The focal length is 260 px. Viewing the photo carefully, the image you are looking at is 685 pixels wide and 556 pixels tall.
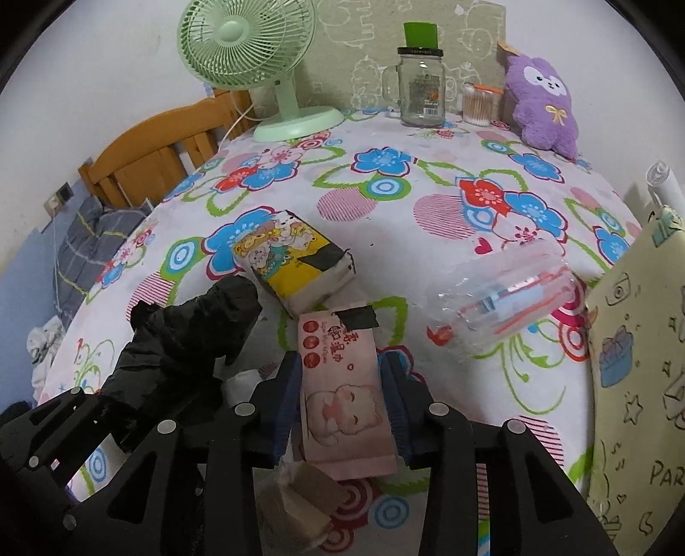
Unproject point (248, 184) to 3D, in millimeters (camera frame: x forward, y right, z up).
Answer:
(285, -110, 131)

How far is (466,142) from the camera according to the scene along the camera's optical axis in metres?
0.30

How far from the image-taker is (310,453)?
99 mm

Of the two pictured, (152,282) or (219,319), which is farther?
(152,282)

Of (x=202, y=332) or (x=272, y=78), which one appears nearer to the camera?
(x=202, y=332)

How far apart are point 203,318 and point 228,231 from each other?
0.15 m

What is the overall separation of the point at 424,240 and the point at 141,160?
36.03 inches

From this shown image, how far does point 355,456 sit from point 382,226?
160 millimetres

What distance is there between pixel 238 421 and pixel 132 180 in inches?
41.13

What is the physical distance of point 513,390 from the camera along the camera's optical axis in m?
0.11

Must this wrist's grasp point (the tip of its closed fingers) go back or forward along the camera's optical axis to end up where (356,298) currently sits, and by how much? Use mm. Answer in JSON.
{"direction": "forward", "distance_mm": 30}

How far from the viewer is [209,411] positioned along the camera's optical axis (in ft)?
0.33

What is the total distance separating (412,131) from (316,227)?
0.879ft

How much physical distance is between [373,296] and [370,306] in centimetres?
1.9

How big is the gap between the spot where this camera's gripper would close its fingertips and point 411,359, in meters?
0.04

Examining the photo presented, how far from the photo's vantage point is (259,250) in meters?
0.16

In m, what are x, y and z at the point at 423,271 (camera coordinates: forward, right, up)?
(0.165, 0.054, 0.014)

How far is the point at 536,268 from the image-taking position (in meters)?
0.13

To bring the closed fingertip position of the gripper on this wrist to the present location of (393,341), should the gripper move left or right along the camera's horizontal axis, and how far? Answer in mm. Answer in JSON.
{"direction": "right", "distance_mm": 27}

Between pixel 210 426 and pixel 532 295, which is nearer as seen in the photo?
pixel 210 426

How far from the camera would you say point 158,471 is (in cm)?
4.4

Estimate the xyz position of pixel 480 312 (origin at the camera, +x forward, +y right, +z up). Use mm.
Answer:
(123, 73, -10)

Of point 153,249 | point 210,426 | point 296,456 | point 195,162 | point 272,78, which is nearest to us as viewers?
point 210,426

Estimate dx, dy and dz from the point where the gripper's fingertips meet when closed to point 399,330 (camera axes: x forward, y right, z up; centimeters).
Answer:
(1.2, 3.1, 1.6)

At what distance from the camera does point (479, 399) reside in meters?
0.11

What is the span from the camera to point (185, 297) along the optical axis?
0.18m

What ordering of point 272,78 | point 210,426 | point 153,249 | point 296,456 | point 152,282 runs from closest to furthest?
point 210,426 < point 296,456 < point 152,282 < point 153,249 < point 272,78
